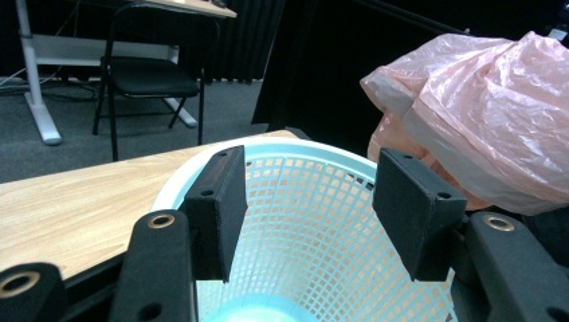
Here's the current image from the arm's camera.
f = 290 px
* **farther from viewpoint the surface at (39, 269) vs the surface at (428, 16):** The surface at (428, 16)
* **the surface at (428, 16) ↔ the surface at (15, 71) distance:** 2.28 meters
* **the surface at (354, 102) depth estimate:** 1.57 meters
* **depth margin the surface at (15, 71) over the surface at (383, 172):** 1.62 meters
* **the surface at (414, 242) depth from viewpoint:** 0.08 meters
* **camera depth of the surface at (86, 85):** 1.96 meters
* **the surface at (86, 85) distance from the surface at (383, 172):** 2.38 meters
